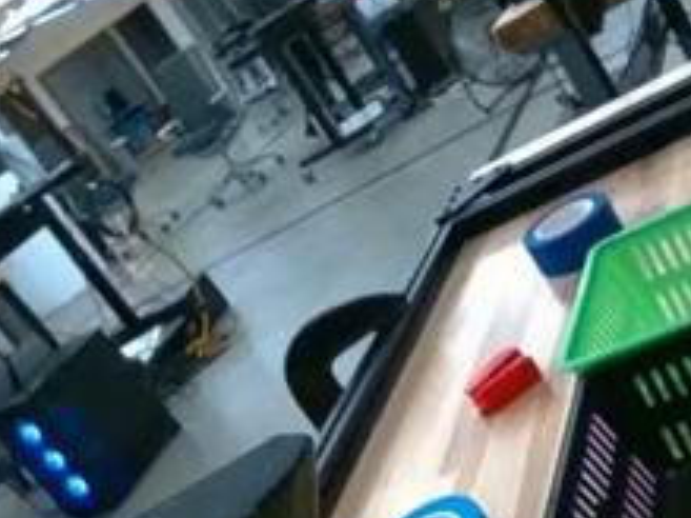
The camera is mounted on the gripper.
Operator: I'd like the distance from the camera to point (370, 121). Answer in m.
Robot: 4.62 meters
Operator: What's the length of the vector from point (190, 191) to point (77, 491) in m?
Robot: 1.67 meters
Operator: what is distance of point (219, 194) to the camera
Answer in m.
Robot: 4.79 meters
